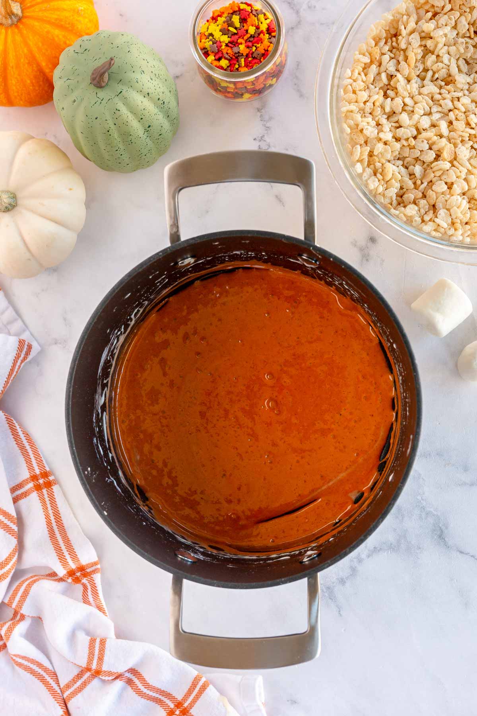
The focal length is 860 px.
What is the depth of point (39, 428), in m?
0.740
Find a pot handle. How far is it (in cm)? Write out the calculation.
Location: (239, 172)
Opposite edges: (163, 179), (314, 179)
Span in the image = 314 − 163 = 151 px
Actual span ≈ 10.5 cm
Distance = focal length × actual span / span in the image = 860 × 10.5 / 151 = 59.8 cm
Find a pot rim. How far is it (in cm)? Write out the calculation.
Location: (85, 481)
Opposite edges: (239, 232), (239, 587)
Span in the image = 587 − 232 = 355 px
Actual span ≈ 24.4 cm
Distance = focal length × actual span / span in the image = 860 × 24.4 / 355 = 59.1 cm
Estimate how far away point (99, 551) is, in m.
0.734
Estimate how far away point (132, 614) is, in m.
0.736
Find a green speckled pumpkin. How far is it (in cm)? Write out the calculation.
Location: (116, 100)
Opposite edges: (86, 37), (147, 166)
Span in the image = √((147 − 86)² + (166 − 37)²) = 143 px
Actual span ≈ 10.7 cm
Distance = focal length × actual span / span in the image = 860 × 10.7 / 143 = 64.3 cm
